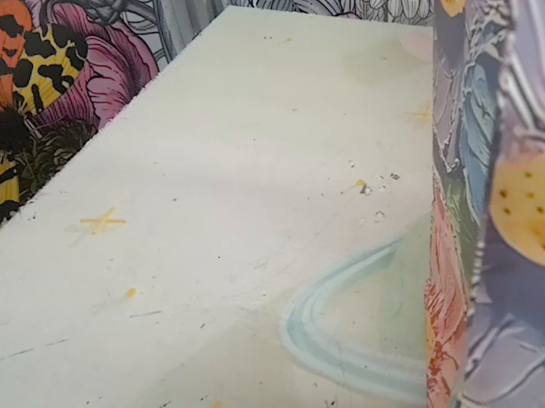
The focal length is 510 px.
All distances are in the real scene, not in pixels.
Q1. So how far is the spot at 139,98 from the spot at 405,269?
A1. 22.1 centimetres

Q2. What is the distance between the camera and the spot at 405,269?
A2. 24.0 centimetres

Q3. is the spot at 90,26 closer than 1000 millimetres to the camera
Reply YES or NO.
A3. YES

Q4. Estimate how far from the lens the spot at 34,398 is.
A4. 24.1 centimetres

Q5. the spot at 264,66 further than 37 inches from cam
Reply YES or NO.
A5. NO

